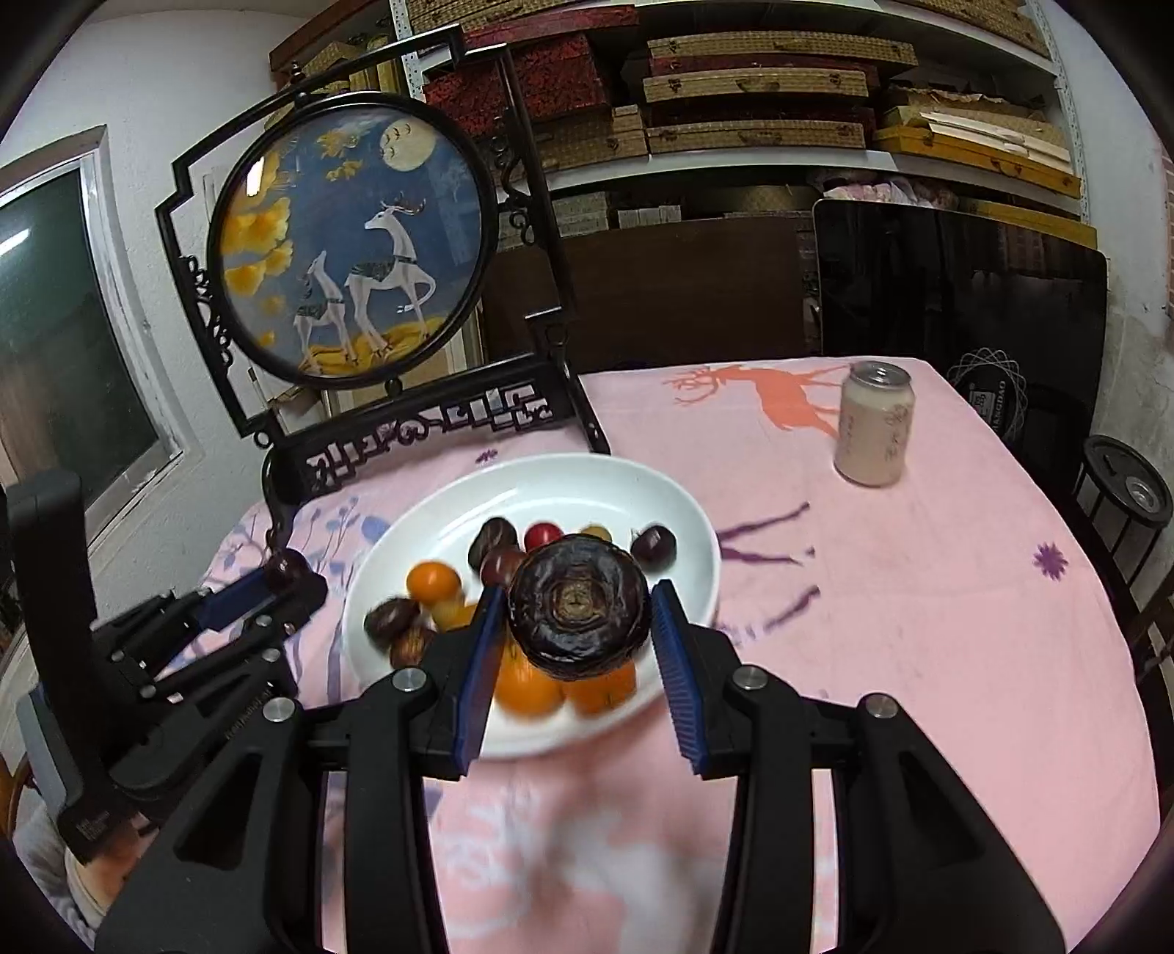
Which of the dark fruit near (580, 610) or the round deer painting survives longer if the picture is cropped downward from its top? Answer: the dark fruit
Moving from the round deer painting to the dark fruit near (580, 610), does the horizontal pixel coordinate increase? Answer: yes
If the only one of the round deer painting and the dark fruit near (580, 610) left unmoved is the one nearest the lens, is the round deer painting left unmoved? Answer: no
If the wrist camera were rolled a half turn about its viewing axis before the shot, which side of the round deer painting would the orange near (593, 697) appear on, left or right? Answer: left
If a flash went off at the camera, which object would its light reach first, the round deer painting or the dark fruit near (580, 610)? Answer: the dark fruit
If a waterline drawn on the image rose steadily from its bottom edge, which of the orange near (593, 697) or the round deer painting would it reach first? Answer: the orange
